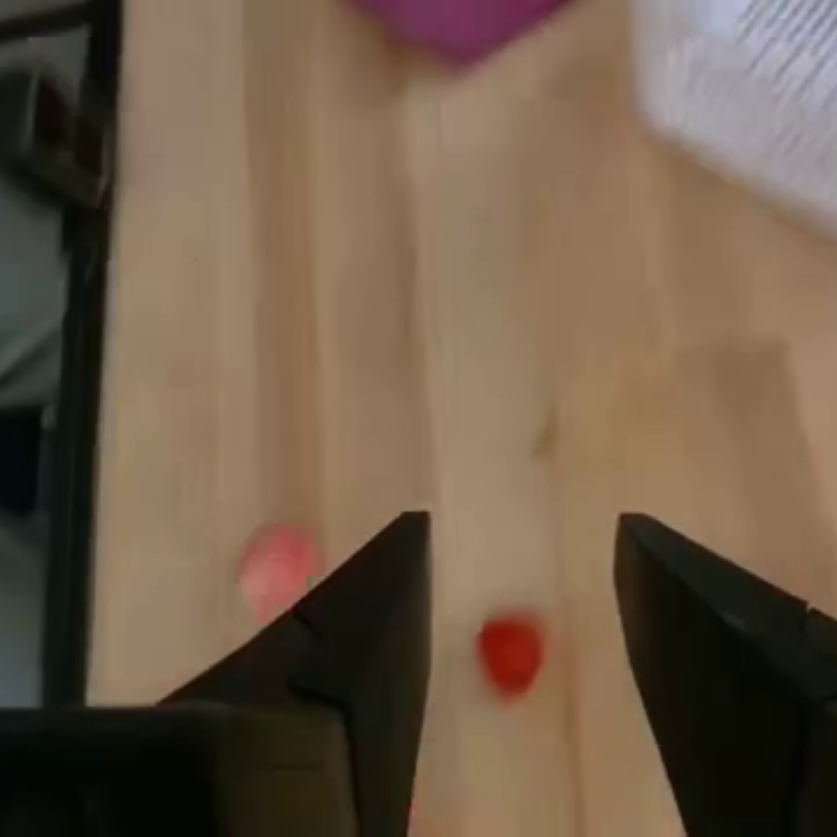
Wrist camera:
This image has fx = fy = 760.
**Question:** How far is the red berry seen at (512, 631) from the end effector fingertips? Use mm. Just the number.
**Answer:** 161

